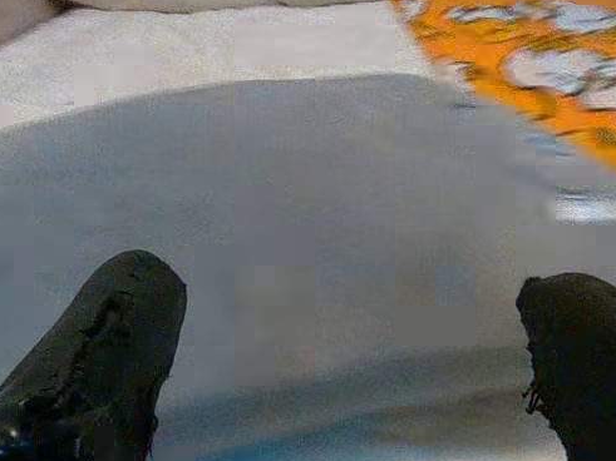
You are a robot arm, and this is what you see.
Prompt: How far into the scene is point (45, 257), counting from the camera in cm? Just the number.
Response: 18.6

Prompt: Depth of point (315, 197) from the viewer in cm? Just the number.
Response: 20.3

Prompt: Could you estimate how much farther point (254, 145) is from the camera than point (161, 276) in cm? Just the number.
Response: 13.0

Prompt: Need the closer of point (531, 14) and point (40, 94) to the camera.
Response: point (40, 94)

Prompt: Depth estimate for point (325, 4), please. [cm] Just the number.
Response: 99.6

